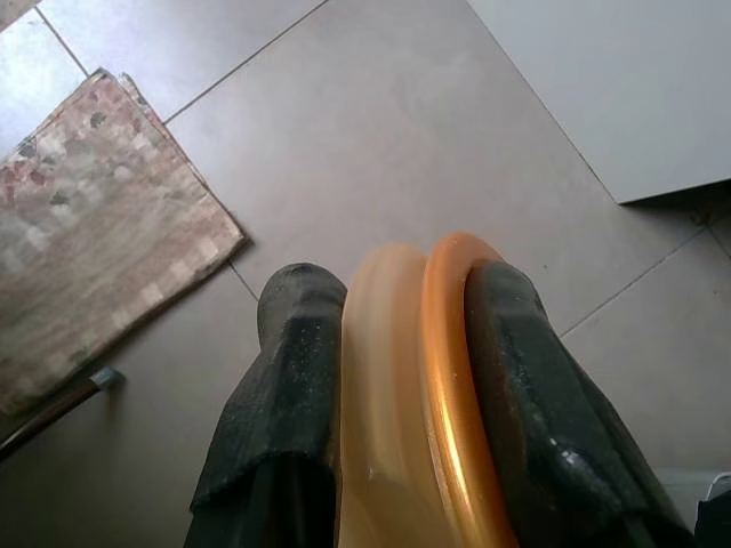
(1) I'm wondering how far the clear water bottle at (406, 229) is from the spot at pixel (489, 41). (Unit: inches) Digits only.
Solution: Clear water bottle not found
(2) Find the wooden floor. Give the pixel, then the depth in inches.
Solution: Can't see any wooden floor
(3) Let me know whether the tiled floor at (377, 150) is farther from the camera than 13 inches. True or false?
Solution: True
